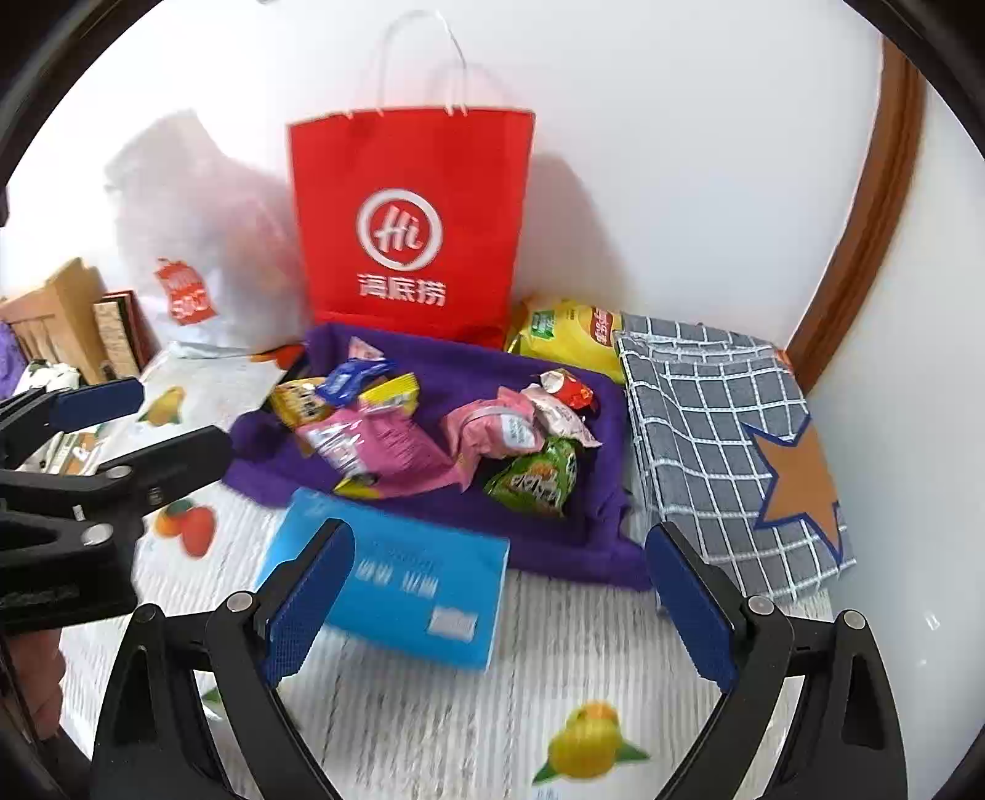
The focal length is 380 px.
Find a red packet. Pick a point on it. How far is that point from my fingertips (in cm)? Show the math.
Where the fingertips would meet: at (503, 523), depth ≈ 12.9 cm
Red packet: at (569, 388), depth ≈ 34.6 cm
Ahead = object depth − fingertip depth = 34.6 − 12.9 = 21.7 cm
Right of the fingertips ≈ 6.3 cm
Down from the fingertips ≈ -6.4 cm
Total distance = √(ahead² + right² + down²) = √(21.7² + 6.3² + (-6.4)²) = 23.5 cm
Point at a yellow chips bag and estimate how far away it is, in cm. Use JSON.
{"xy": [566, 333], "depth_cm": 41.5}
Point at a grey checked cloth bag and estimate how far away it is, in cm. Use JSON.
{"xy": [708, 431], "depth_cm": 36.2}
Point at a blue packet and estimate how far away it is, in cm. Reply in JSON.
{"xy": [354, 372], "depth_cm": 30.0}
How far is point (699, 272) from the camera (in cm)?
43.0
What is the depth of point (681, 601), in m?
0.08
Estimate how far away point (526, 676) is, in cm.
22.2
